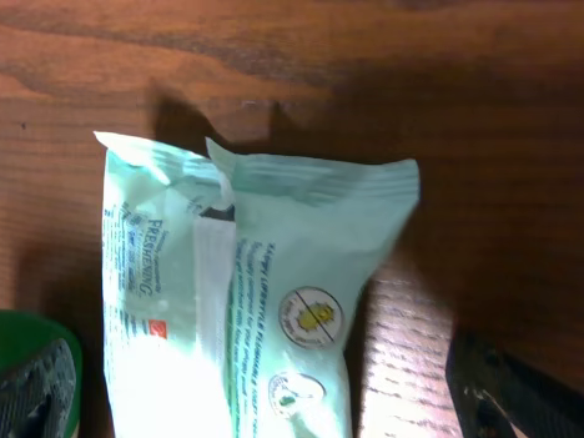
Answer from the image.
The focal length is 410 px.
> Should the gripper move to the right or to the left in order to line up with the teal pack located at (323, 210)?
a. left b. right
b
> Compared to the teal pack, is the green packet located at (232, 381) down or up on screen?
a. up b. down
b
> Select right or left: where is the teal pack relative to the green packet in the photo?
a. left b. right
b
